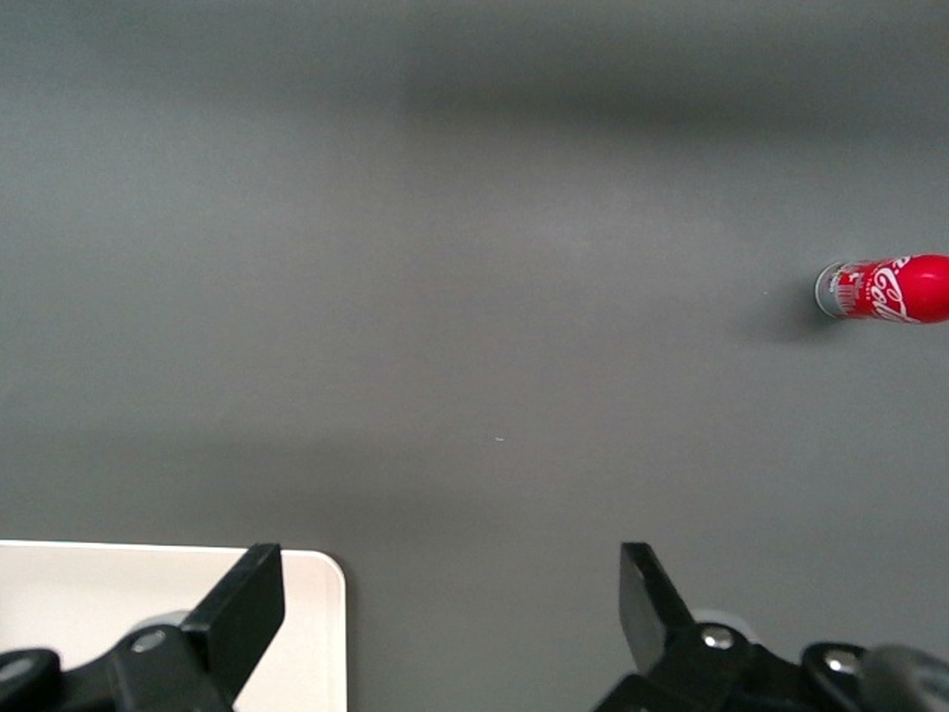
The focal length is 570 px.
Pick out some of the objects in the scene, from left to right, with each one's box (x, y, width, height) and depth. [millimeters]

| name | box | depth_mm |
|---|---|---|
| white tray | [0, 541, 347, 171] | 568 |
| red coca-cola bottle | [816, 255, 133, 68] | 405 |

